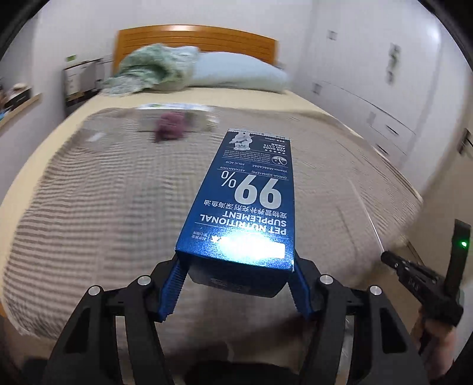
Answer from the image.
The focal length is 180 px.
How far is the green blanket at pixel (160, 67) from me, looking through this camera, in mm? 770 mm.
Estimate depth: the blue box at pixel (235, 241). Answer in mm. 84 mm.
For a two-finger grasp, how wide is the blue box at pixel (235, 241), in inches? 2.1 in.
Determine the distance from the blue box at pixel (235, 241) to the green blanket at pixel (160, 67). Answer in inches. 43.6 in.
